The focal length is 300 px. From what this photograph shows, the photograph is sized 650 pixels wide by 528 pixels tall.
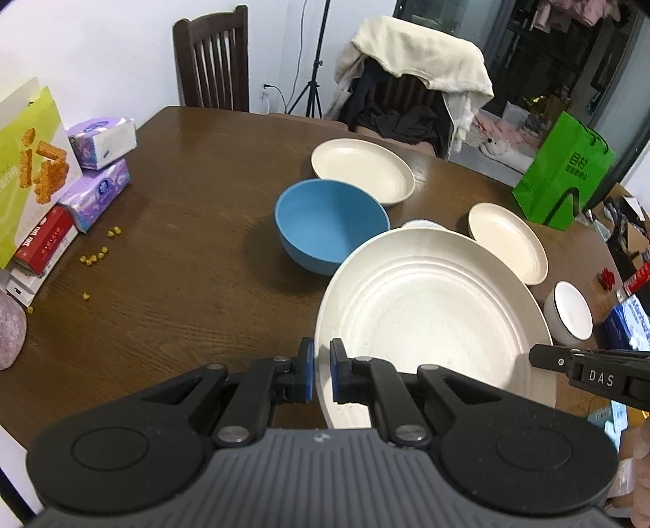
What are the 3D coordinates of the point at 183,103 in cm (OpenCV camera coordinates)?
(-42.0, -50.3, 74.0)

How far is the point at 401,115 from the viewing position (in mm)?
1223

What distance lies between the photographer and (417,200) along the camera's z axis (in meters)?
0.551

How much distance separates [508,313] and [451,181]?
19.42 inches

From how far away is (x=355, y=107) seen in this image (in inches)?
46.88

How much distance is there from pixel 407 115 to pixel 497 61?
271.7 centimetres

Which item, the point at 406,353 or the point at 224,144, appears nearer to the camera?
the point at 406,353

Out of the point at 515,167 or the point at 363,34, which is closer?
the point at 363,34

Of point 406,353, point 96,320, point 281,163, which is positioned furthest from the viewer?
point 281,163

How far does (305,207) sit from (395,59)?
1030 mm

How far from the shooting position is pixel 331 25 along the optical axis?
1.230m

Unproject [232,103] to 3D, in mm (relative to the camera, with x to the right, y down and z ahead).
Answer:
(-338, -619, 966)

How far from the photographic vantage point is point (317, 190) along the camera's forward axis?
0.424 metres

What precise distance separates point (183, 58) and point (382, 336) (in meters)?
0.852

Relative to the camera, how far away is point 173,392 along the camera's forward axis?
0.075m

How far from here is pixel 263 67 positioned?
1.278 meters

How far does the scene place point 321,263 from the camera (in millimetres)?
350

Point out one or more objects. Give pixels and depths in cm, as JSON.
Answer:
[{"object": "smaller white bowl", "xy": [569, 310], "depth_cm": 42.5}, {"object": "brown table", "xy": [195, 260], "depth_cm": 39.4}, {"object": "blue bowl", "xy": [329, 221], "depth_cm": 44.4}]
